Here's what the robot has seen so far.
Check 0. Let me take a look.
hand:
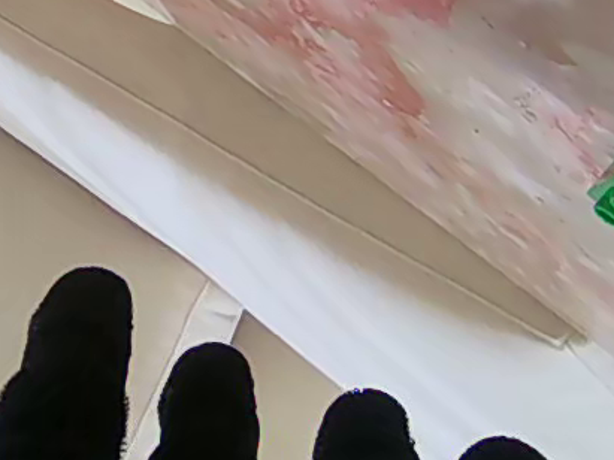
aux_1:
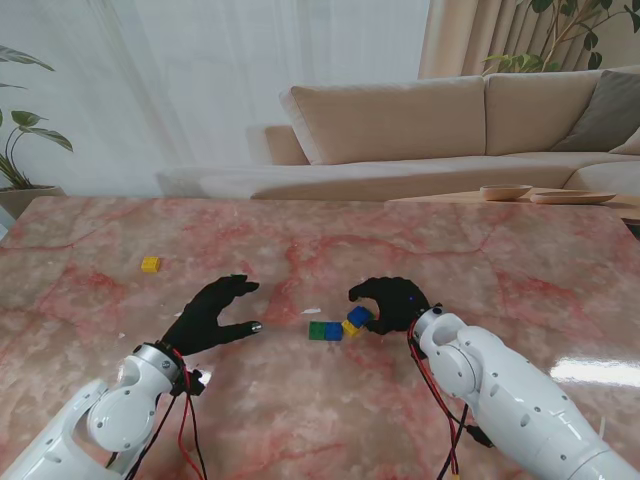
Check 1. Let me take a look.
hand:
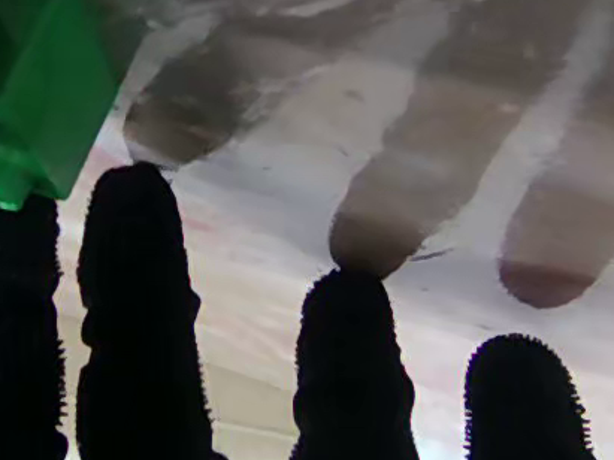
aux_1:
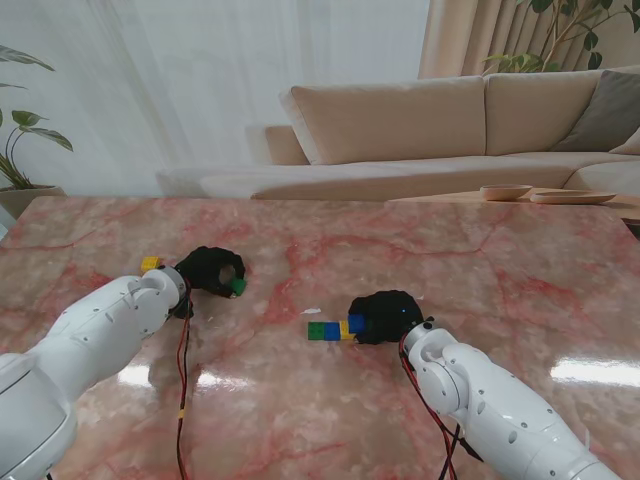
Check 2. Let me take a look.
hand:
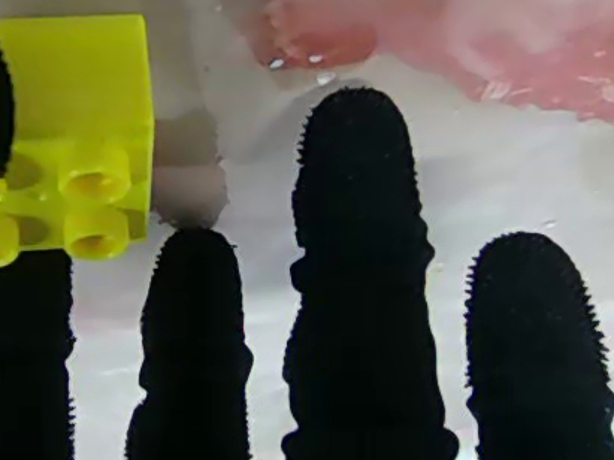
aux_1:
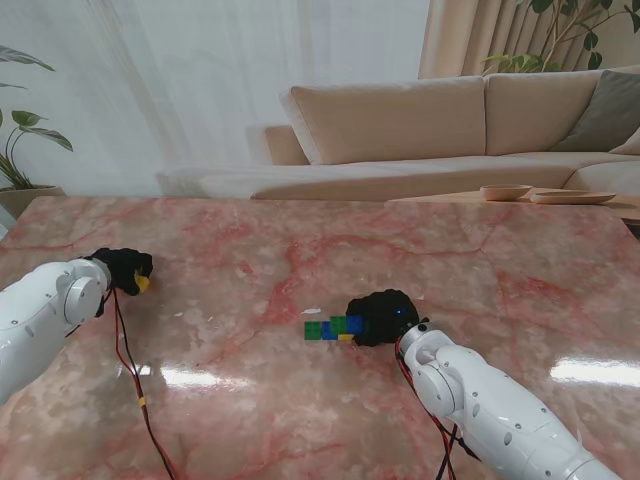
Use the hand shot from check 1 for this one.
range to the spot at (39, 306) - 5.0 inches
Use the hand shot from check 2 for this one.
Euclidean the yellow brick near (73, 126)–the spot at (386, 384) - 2.2 inches
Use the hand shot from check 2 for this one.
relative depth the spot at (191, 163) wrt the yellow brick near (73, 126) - 1.8 inches
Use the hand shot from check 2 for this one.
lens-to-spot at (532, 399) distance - 5.0 inches
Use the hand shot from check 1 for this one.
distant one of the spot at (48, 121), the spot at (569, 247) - the spot at (569, 247)
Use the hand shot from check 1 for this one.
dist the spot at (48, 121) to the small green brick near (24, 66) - 0.4 inches
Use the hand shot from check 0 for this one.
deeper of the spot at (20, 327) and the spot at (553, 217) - the spot at (20, 327)
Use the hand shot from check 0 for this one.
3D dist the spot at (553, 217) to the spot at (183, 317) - 10.4 inches
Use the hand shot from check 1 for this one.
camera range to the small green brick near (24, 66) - 3.6 inches
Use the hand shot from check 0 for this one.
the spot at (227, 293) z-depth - 21.9 inches
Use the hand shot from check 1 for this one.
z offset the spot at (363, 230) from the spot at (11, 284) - 1.1 inches
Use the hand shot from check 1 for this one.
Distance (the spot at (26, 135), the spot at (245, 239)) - 3.5 inches
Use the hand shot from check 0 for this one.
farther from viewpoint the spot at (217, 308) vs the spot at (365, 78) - the spot at (217, 308)
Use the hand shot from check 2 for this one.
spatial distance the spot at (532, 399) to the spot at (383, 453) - 1.0 inches
